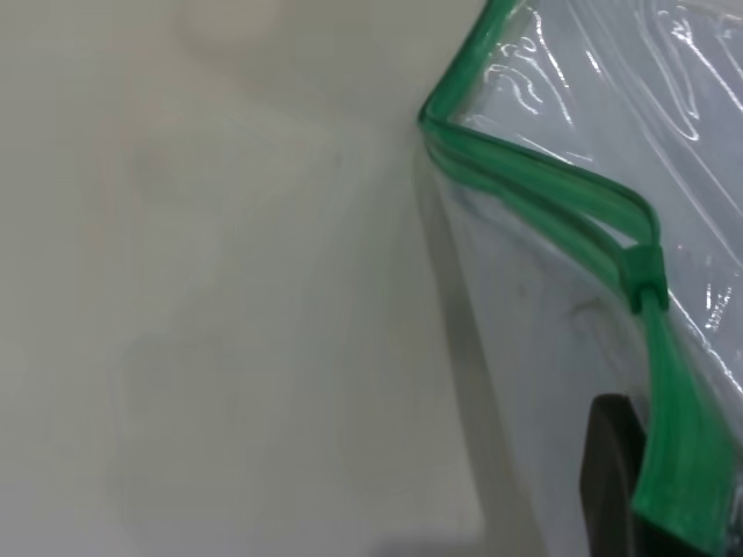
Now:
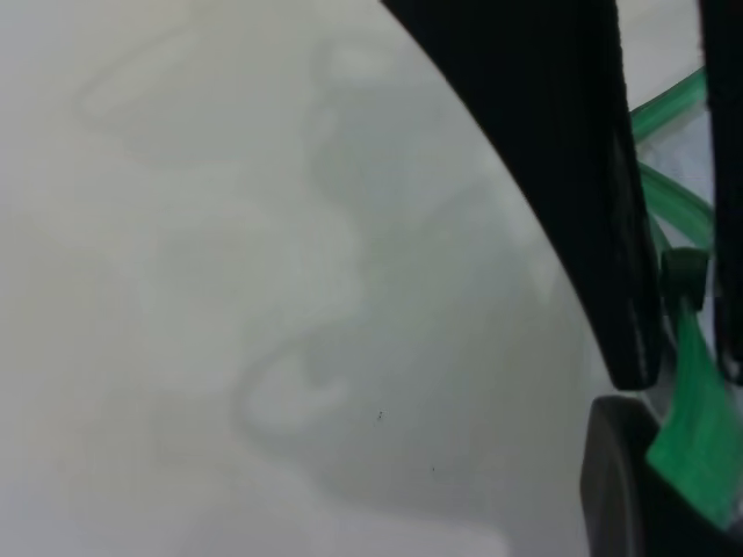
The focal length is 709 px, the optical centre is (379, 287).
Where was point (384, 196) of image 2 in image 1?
out of view
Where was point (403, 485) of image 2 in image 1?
[356, 229]
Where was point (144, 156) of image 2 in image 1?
out of view
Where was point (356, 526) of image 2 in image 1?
[310, 263]
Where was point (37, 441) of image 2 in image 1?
out of view
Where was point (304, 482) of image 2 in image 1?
[261, 225]
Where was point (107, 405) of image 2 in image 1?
[64, 153]
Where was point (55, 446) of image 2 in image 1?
[13, 189]
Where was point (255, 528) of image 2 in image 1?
[213, 263]
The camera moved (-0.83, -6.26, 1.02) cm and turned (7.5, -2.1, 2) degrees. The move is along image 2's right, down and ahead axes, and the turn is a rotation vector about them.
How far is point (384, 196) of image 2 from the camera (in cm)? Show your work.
Same point in image 1: out of view, so can't triangulate
Estimated depth ≈ 34.5 cm
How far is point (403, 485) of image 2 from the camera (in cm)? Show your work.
Same point in image 1: (356, 229)
Lens distortion: small
With the camera's turn undone = (356, 229) rotated by (-7.5, 2.1, -2) degrees = (382, 322)
Parallax in y = 322 − 485 = -163 px
Pixels from centre = 322 − 287 = 35 px
Depth = (focal length × move down − pixels from centre × move ahead) ÷ parallax = (709 × (-6.26) − 35 × 1.02) ÷ (-163) = (-4438.34 − 35.7) ÷ (-163) = -4474.04 ÷ (-163) = 27.4 cm
